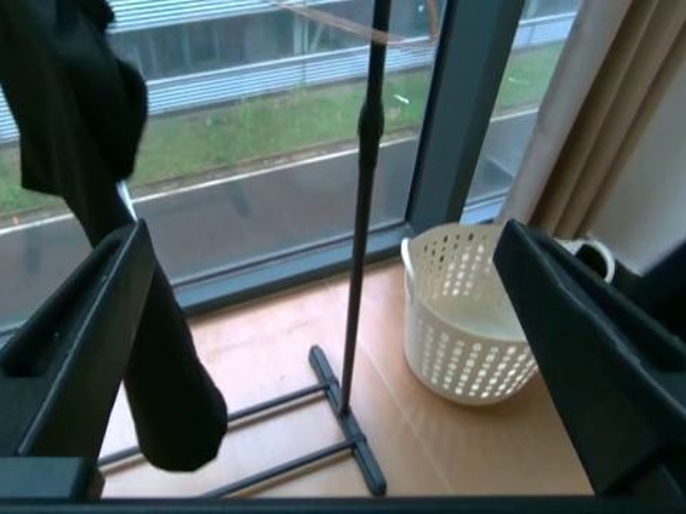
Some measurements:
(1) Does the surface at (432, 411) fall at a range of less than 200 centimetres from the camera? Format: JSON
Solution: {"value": true}
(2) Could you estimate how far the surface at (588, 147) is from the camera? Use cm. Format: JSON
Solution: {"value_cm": 105.0}
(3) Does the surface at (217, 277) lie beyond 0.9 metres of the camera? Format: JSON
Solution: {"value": true}
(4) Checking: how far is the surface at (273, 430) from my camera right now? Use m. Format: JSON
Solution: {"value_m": 1.056}
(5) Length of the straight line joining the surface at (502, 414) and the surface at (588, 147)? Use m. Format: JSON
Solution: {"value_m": 0.624}
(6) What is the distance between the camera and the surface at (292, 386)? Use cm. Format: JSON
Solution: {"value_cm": 112.2}
